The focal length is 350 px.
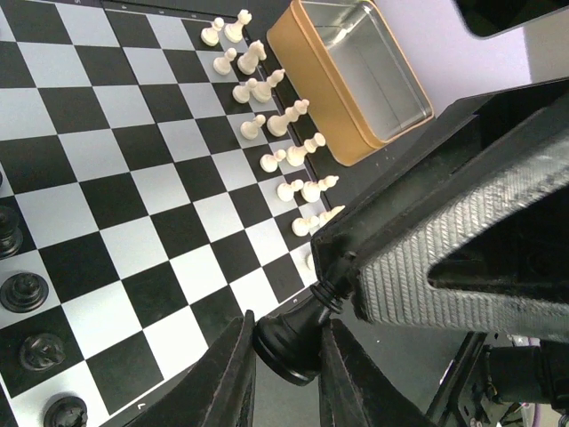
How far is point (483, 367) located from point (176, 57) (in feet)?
1.56

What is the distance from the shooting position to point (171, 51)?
0.916 feet

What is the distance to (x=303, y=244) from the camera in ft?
0.98

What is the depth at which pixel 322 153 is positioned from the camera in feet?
1.22

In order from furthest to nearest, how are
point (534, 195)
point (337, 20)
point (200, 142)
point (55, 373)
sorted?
1. point (337, 20)
2. point (200, 142)
3. point (55, 373)
4. point (534, 195)

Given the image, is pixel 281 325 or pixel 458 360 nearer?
pixel 281 325

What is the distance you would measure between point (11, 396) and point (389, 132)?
472 mm

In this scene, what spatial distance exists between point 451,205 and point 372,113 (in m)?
0.44

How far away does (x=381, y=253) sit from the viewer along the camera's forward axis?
0.232ft

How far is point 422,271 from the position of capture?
72mm

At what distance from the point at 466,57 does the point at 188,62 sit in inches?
21.31

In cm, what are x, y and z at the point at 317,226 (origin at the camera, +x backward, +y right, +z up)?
(-31.7, 2.9, -1.0)

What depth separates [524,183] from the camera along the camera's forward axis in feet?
0.22

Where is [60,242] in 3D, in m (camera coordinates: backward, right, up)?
(-0.188, -0.123, -0.014)

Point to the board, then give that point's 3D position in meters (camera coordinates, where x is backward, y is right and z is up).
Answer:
(133, 179), at (-0.226, -0.099, 0.024)

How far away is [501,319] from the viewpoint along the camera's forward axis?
75 mm

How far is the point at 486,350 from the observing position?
438 mm

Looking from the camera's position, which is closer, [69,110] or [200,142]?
[69,110]
